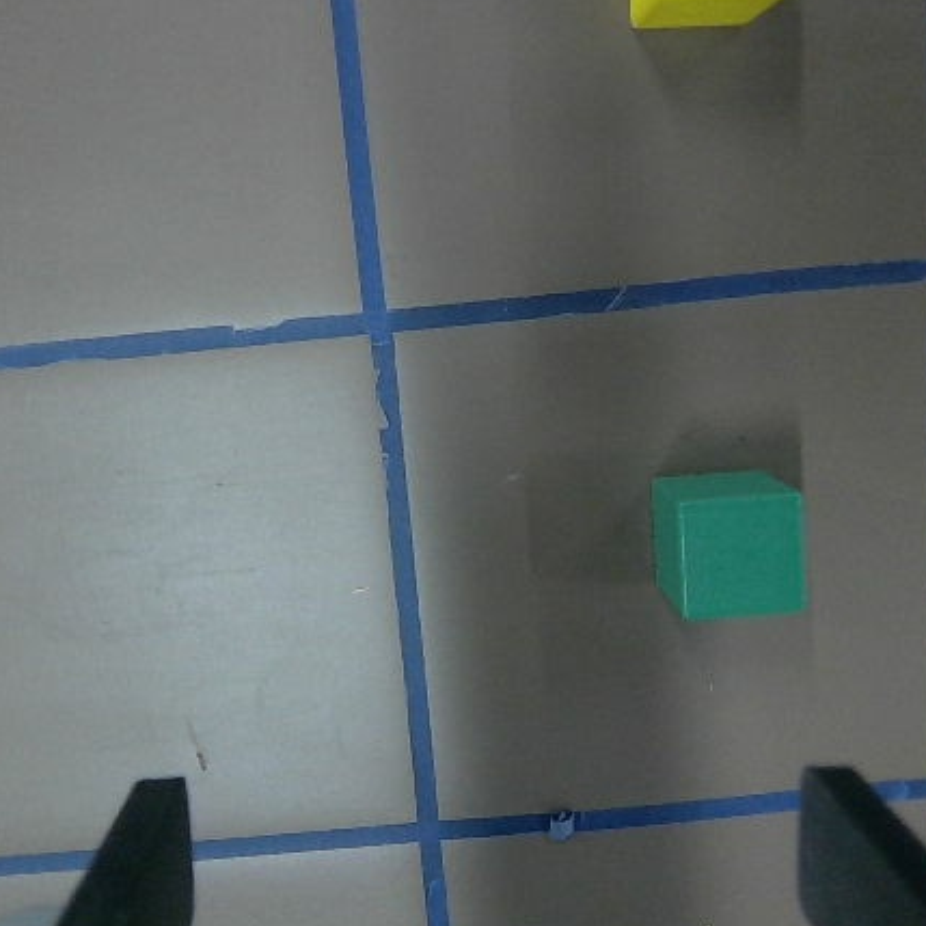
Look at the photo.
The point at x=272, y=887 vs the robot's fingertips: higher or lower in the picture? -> lower
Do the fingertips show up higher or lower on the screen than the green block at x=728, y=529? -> lower
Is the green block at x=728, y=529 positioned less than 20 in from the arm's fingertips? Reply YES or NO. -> YES
